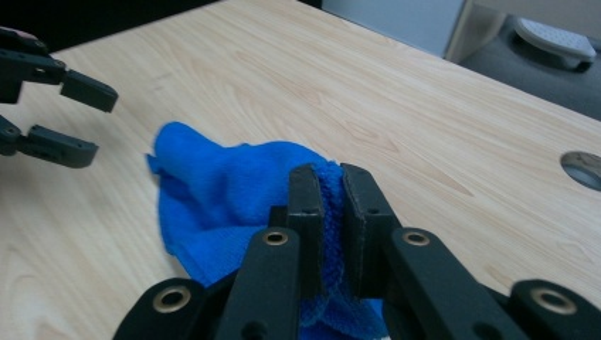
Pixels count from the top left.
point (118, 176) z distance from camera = 26.5 cm
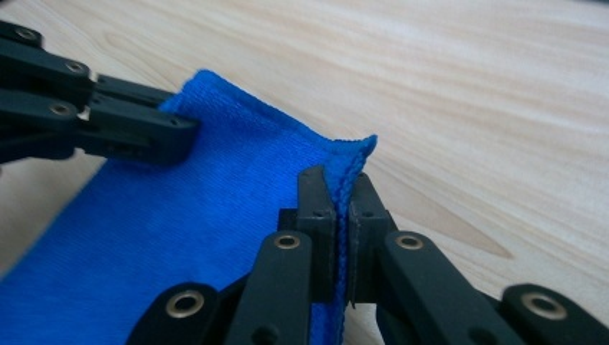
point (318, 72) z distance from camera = 19.9 cm
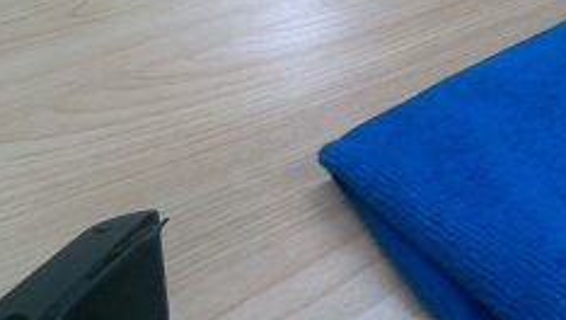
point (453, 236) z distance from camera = 13.5 cm
